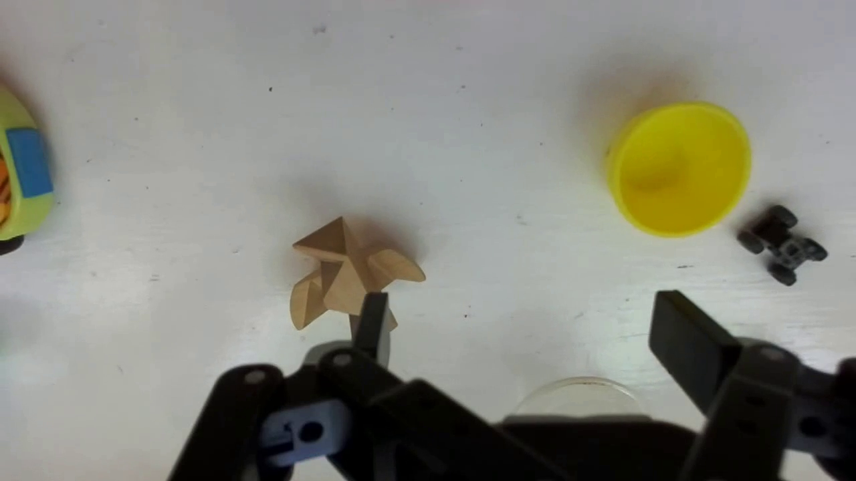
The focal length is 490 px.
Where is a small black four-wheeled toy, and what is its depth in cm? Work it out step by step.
Position in the image: (782, 244)
Endpoints: (756, 216), (800, 265)
Size in the image = sqrt((800 - 756)^2 + (265 - 216)^2) = 66 px
Physical size: about 3.1 cm
Depth = focal length * physical size / size in the image = 490 * 3.1 / 66 = 23.0 cm
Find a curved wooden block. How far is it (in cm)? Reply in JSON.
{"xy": [397, 266], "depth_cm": 24.1}
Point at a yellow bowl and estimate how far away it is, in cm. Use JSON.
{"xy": [682, 170], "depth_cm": 23.4}
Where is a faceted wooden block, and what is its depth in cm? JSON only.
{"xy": [348, 286], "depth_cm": 23.6}
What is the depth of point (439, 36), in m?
0.23
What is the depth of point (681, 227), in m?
0.22
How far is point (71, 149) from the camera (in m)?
0.25
